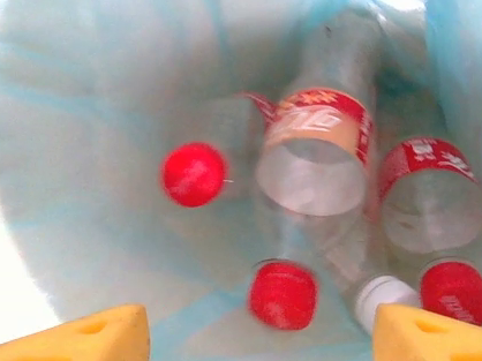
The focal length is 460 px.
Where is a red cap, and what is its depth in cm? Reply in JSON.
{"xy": [284, 293], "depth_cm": 19.2}
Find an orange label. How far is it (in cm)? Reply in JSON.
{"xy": [319, 114], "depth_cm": 25.4}
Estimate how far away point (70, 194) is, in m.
0.187
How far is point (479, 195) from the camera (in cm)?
26.0
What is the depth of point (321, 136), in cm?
24.2
